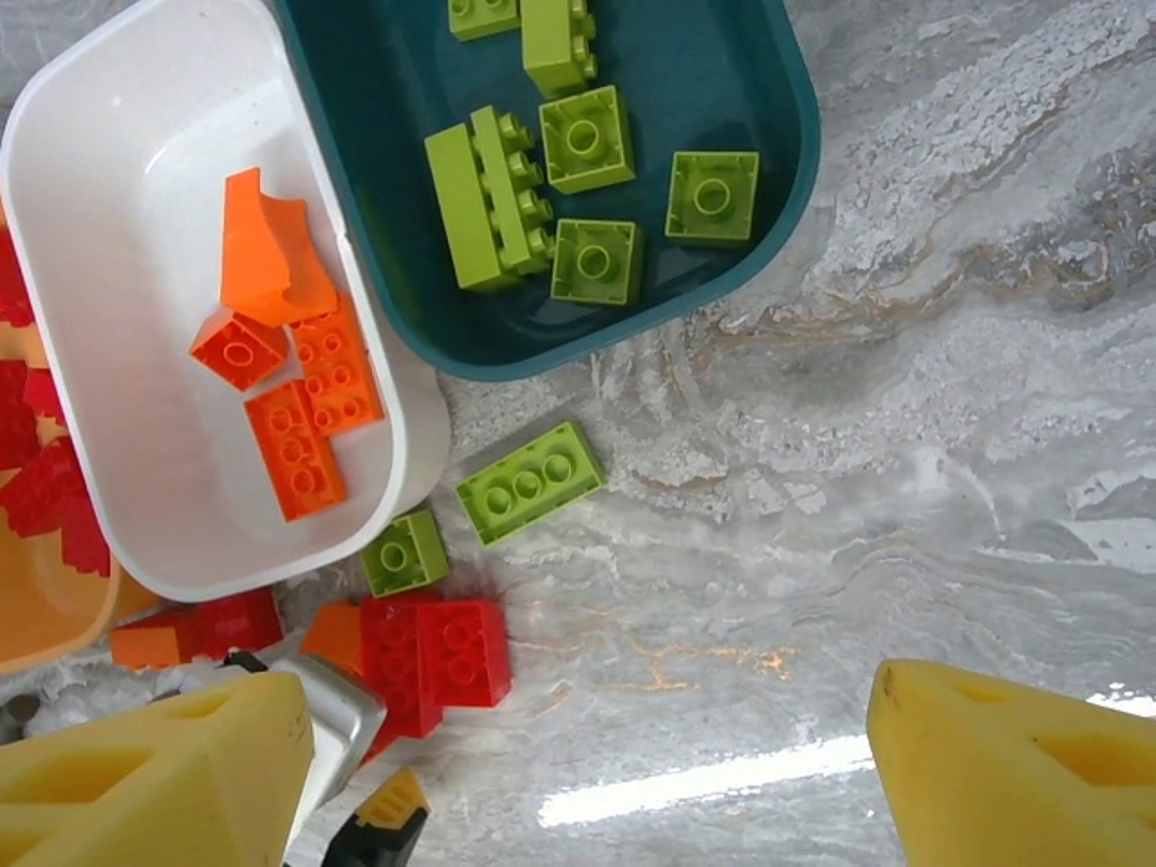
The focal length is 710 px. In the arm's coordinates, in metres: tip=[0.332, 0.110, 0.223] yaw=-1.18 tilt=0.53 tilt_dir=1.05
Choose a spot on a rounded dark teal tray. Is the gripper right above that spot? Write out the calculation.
Rounded dark teal tray: at (708, 73)
Spot straight below the gripper: (757, 505)
Offset right in the picture ≈ -0.016 m
Offset up in the picture ≈ 0.173 m
Picture right, in the arm's axes = (cos(yaw), sin(yaw)) = (cos(-1.18), sin(-1.18)) = (0.381, -0.925)
Picture up, in the arm's axes = (-sin(yaw), cos(yaw)) = (0.925, 0.381)
Move = offset right × picture right + offset up × picture up = -0.016 × (0.381, -0.925) + 0.173 × (0.925, 0.381) = (0.154, 0.081) m
Target = tip + move = (0.332, 0.110) + (0.154, 0.081) = (0.486, 0.191) m
Distance to move = √(0.154² + 0.081²) = 0.174 m
Lined up (within 0.02 m)? 0.174 ≥ 0.02, so no
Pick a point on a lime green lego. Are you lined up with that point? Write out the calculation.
Lime green lego: at (551, 470)
Spot straight below the gripper: (757, 505)
Offset right in the picture ≈ -0.086 m
Offset up in the picture ≈ 0.014 m
Picture right, in the arm's axes = (cos(yaw), sin(yaw)) = (cos(-1.18), sin(-1.18)) = (0.381, -0.925)
Picture up, in the arm's axes = (-sin(yaw), cos(yaw)) = (0.925, 0.381)
Move = offset right × picture right + offset up × picture up = -0.086 × (0.381, -0.925) + 0.014 × (0.925, 0.381) = (-0.020, 0.085) m
Target = tip + move = (0.332, 0.110) + (-0.020, 0.085) = (0.312, 0.195) m
Distance to move = √((-0.020)² + 0.085²) = 0.087 m
Lined up (within 0.02 m)? 0.087 ≥ 0.02, so no
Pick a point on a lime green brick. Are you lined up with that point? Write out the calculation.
Lime green brick: at (584, 127)
Spot straight below the gripper: (757, 505)
Offset right in the picture ≈ -0.062 m
Offset up in the picture ≈ 0.152 m
Picture right, in the arm's axes = (cos(yaw), sin(yaw)) = (cos(-1.18), sin(-1.18)) = (0.381, -0.925)
Picture up, in the arm's axes = (-sin(yaw), cos(yaw)) = (0.925, 0.381)
Move = offset right × picture right + offset up × picture up = -0.062 × (0.381, -0.925) + 0.152 × (0.925, 0.381) = (0.117, 0.115) m
Target = tip + move = (0.332, 0.110) + (0.117, 0.115) = (0.449, 0.225) m
Distance to move = √(0.117² + 0.115²) = 0.164 m
Lined up (within 0.02 m)? 0.164 ≥ 0.02, so no
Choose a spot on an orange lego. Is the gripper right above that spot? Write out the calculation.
Orange lego: at (307, 479)
Spot straight below the gripper: (757, 505)
Offset right in the picture ≈ -0.211 m
Offset up in the picture ≈ 0.009 m
Picture right, in the arm's axes = (cos(yaw), sin(yaw)) = (cos(-1.18), sin(-1.18)) = (0.381, -0.925)
Picture up, in the arm's axes = (-sin(yaw), cos(yaw)) = (0.925, 0.381)
Move = offset right × picture right + offset up × picture up = -0.211 × (0.381, -0.925) + 0.009 × (0.925, 0.381) = (-0.072, 0.199) m
Target = tip + move = (0.332, 0.110) + (-0.072, 0.199) = (0.260, 0.309) m
Distance to move = √((-0.072)² + 0.199²) = 0.212 m
Lined up (within 0.02 m)? 0.212 ≥ 0.02, so no
